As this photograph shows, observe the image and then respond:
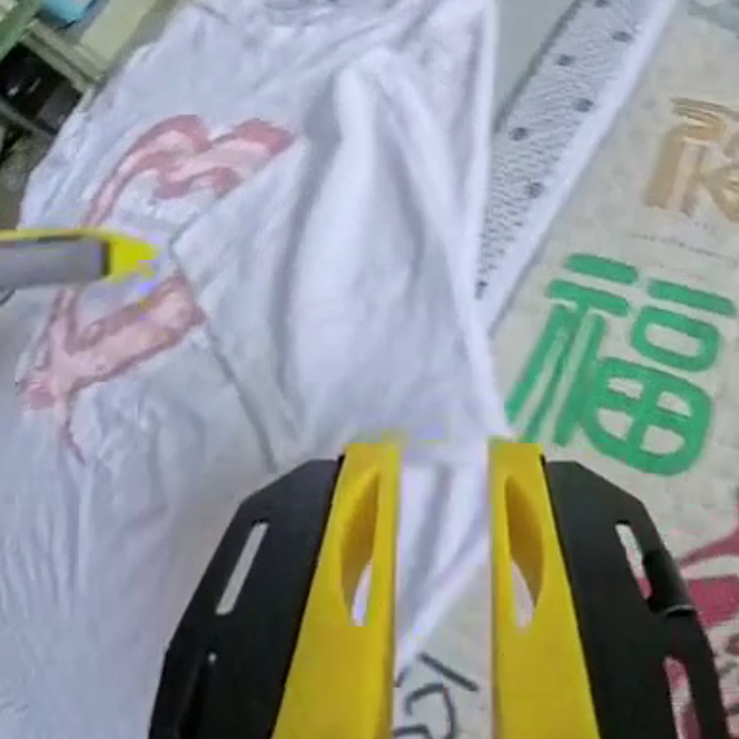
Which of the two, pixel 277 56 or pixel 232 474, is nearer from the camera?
pixel 232 474

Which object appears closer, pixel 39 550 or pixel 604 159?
pixel 604 159

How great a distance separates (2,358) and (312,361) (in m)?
0.44

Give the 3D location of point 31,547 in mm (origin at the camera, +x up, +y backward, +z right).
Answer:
(-153, -439, -326)

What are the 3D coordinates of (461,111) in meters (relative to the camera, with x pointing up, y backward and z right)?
(0.188, -0.366, 0.061)

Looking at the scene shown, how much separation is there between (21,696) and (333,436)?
424 mm

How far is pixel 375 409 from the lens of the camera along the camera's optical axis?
1.063ft

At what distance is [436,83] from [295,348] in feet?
0.75

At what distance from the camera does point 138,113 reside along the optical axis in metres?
0.58

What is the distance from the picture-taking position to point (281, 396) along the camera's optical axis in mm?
352

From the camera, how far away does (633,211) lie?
0.30 m

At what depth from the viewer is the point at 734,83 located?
0.29 meters

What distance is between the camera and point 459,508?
11.50 inches

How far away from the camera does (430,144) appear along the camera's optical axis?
0.37 metres

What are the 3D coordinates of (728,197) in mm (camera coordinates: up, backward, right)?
(112, -271, 210)

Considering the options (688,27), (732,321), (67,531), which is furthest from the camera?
(67,531)

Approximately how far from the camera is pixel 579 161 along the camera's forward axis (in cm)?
32.3

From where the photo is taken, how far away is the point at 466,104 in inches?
14.40

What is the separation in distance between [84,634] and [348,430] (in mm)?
291

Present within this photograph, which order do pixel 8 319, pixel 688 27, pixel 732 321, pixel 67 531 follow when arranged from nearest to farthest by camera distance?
pixel 732 321, pixel 688 27, pixel 67 531, pixel 8 319

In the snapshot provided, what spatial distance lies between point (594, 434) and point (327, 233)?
226 millimetres

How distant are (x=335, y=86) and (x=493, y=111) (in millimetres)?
146

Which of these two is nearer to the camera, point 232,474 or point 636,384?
point 636,384
